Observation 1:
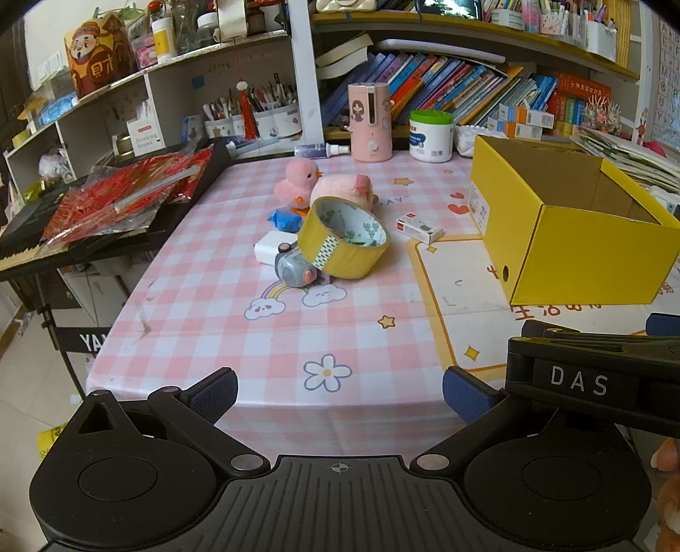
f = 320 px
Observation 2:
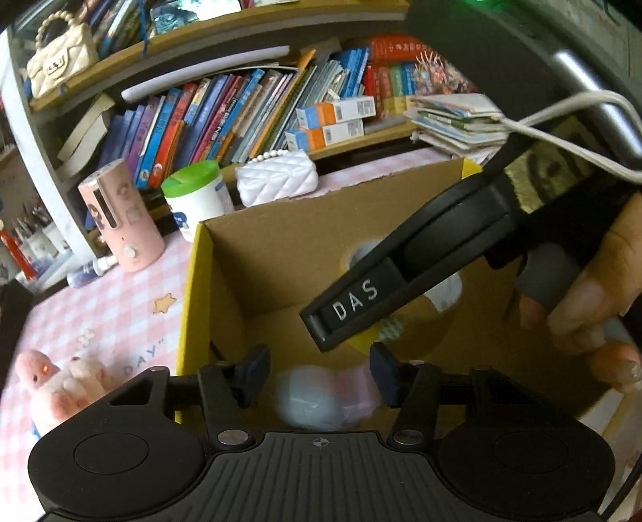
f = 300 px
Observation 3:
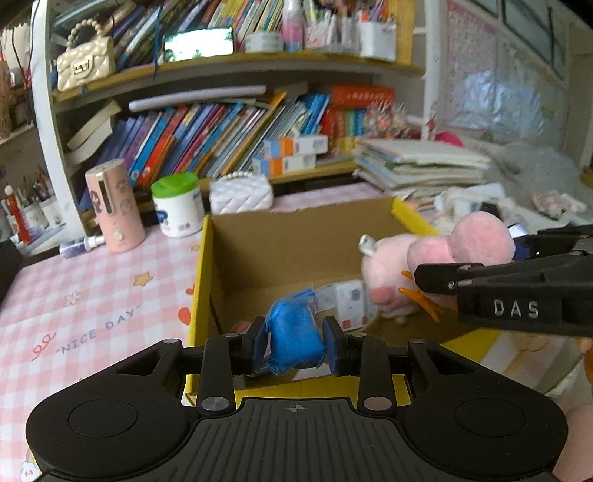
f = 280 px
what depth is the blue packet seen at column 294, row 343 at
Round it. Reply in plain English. Estimated at 5 inches.
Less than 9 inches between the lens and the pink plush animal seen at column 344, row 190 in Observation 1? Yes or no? No.
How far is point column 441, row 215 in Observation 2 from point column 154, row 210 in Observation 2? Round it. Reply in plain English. Just about 21 inches.
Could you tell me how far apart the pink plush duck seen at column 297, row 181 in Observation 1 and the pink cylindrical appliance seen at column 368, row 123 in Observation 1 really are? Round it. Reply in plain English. Close to 10 inches.
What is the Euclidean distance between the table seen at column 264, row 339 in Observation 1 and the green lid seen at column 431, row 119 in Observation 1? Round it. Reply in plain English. Roughly 21 inches in a straight line.
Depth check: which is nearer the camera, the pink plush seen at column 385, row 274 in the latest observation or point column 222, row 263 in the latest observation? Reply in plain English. The pink plush seen at column 385, row 274 in the latest observation, by the look of it.
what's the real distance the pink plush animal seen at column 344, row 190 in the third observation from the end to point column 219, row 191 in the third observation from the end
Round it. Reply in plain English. Just about 13 inches.
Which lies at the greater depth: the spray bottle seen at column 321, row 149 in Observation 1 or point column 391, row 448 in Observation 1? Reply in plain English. My answer is the spray bottle seen at column 321, row 149 in Observation 1.
